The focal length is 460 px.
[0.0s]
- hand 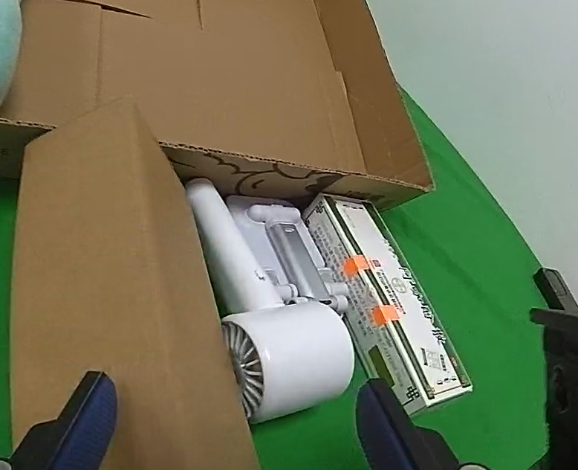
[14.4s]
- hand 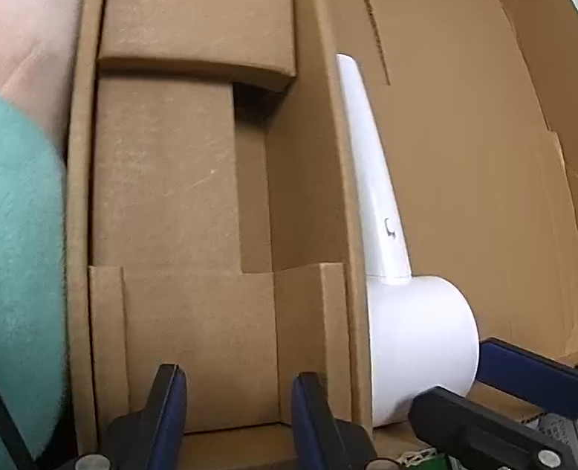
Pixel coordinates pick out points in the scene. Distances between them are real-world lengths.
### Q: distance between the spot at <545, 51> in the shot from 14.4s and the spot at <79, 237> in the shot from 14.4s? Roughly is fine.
0.39 meters.

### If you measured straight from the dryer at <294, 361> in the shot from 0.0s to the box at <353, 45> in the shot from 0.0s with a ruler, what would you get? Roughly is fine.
0.41 meters.

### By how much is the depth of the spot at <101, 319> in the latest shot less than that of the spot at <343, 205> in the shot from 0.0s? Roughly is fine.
0.26 meters.

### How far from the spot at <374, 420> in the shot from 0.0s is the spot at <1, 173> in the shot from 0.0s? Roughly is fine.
0.25 meters.

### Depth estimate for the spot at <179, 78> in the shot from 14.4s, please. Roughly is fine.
0.15 meters.

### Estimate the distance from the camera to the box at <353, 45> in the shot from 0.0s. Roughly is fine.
0.50 meters.

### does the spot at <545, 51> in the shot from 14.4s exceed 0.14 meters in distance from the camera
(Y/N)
Y.

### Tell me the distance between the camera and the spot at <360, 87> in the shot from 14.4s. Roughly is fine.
0.20 meters.

